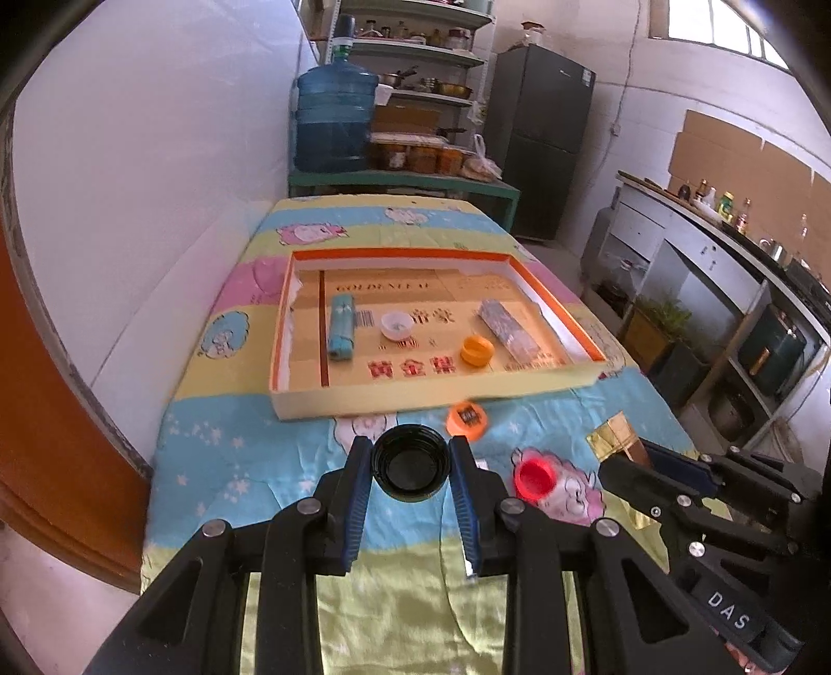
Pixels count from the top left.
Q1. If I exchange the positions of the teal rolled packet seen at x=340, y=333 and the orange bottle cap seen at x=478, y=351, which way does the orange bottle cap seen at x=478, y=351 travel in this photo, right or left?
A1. left

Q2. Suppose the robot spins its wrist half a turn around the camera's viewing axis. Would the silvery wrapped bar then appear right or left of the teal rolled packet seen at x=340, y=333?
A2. left

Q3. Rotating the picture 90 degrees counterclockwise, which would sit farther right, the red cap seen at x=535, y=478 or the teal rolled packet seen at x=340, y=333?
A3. the red cap

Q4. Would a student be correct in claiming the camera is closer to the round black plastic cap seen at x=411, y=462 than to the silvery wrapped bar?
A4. yes

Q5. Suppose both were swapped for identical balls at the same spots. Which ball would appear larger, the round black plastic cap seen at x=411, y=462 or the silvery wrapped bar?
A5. the round black plastic cap

